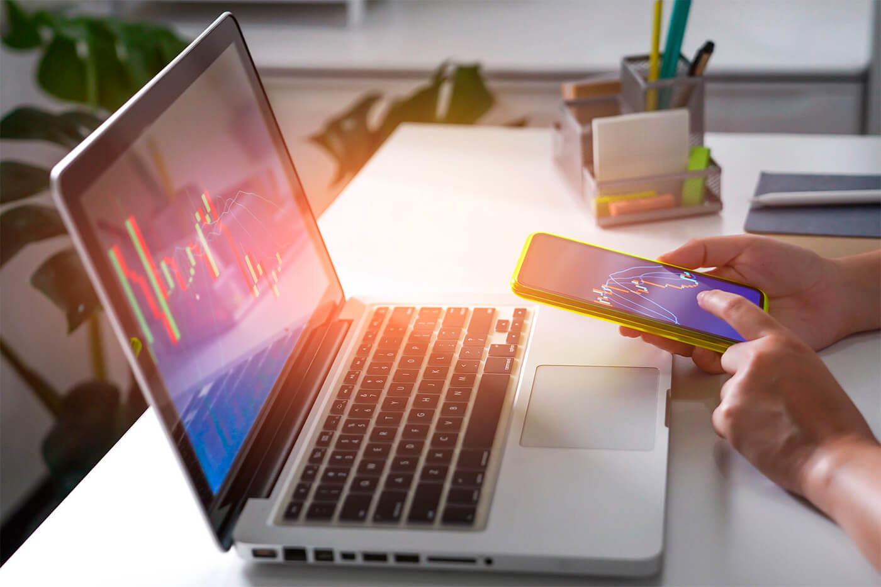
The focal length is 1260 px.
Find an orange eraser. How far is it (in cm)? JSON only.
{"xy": [641, 204], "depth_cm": 101.8}
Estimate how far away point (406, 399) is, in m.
0.76
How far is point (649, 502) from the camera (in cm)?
67.0
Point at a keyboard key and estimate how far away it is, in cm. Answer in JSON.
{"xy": [486, 411], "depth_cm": 74.3}
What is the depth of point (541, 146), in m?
1.23
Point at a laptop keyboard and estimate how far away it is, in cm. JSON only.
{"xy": [413, 420], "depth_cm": 73.6}
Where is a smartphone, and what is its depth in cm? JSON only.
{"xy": [625, 289], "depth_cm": 80.1}
